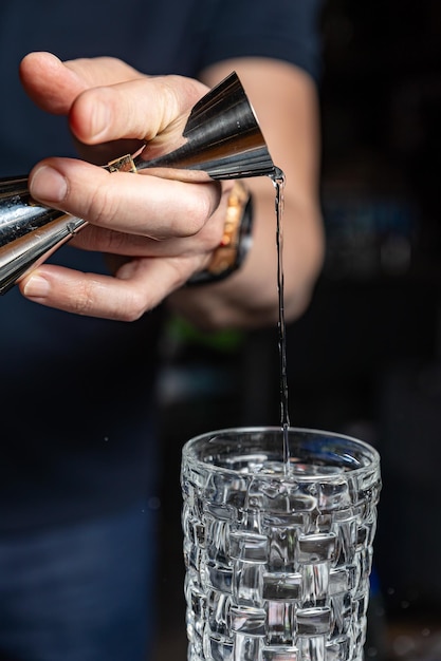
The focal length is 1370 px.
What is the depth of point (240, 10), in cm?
89.8
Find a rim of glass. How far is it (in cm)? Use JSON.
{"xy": [279, 429], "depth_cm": 56.3}
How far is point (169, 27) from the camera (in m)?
0.90
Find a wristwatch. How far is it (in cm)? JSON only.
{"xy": [231, 239], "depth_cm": 68.0}
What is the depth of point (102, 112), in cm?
50.5
